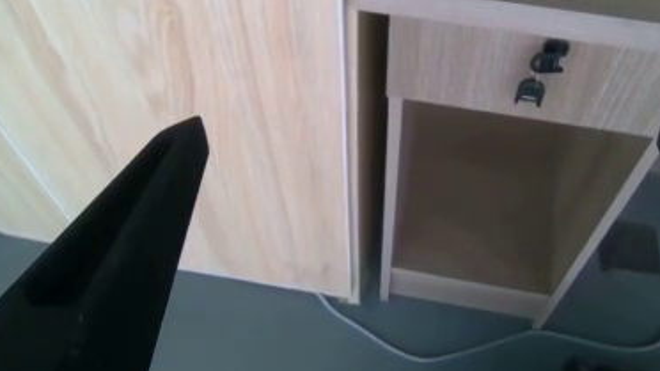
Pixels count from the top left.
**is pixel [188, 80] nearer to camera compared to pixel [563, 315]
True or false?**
True

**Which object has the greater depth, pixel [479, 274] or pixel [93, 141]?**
Pixel [479, 274]

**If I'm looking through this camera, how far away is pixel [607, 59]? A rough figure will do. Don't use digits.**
Forty-seven centimetres

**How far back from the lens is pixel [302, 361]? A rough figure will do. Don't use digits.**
Ninety-five centimetres

